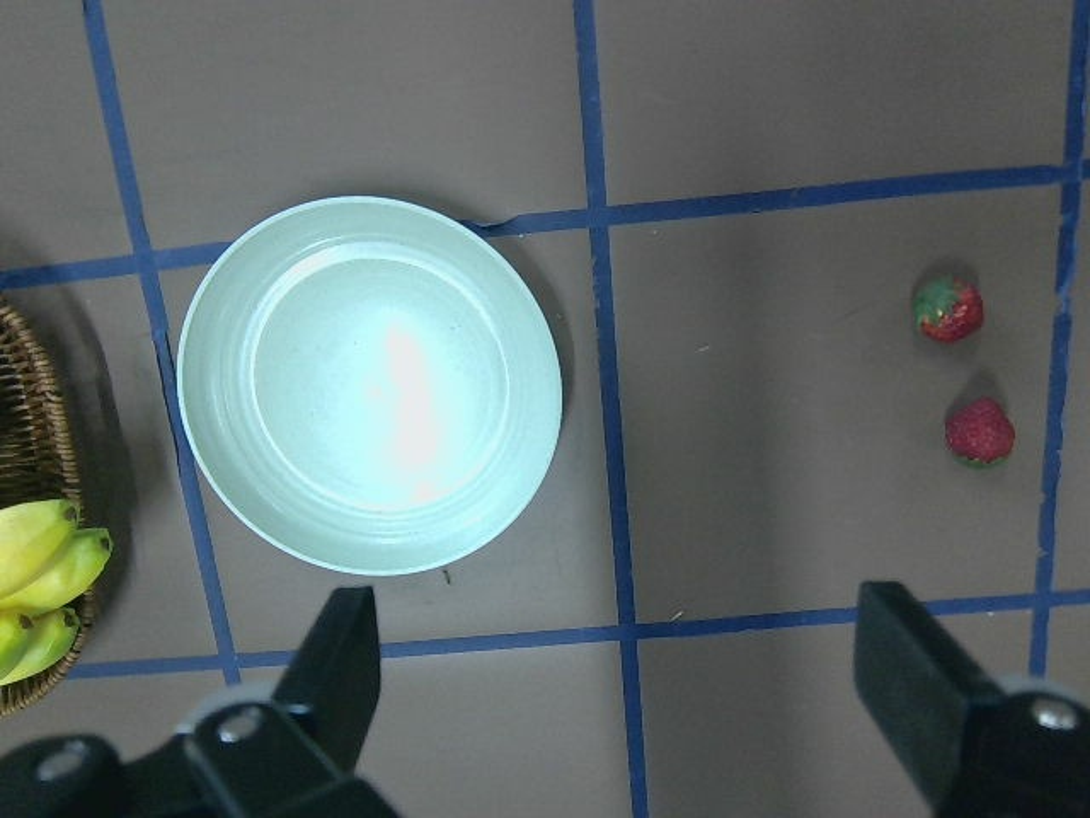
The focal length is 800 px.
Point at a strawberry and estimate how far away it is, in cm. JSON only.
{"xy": [978, 433], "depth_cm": 40.4}
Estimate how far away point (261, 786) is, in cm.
8.4
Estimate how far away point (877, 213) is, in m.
0.40
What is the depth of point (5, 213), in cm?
41.0
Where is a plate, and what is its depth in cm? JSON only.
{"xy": [368, 370], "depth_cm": 42.3}
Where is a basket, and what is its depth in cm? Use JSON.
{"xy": [40, 469], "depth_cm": 43.2}
